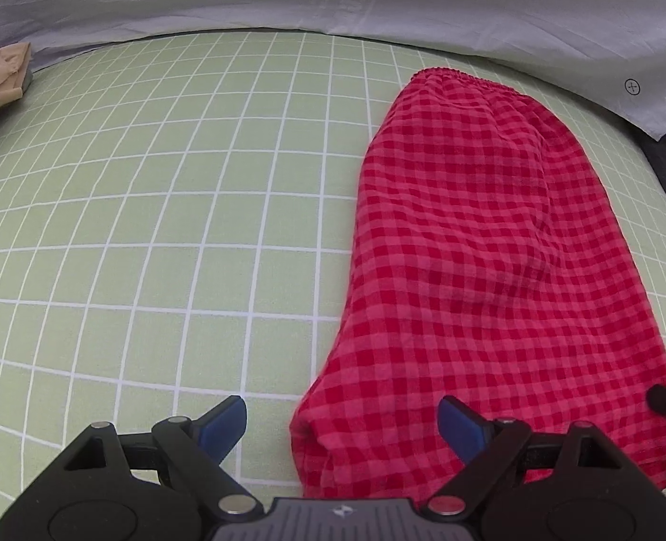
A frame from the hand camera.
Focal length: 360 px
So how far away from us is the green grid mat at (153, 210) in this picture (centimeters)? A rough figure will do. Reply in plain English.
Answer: Seen from the camera, the green grid mat at (153, 210) lies at a depth of 24 cm.
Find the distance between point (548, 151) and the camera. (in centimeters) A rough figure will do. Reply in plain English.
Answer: The range from the camera to point (548, 151) is 29 cm.
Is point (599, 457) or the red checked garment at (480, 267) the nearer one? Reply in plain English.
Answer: Of the red checked garment at (480, 267) and point (599, 457), the one nearer the lens is point (599, 457).
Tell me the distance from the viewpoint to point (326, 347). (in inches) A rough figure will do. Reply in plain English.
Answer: Point (326, 347) is at a depth of 8 in.
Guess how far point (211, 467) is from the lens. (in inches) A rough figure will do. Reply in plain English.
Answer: Point (211, 467) has a depth from the camera of 3 in.
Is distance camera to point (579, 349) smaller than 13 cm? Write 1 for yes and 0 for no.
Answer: 0
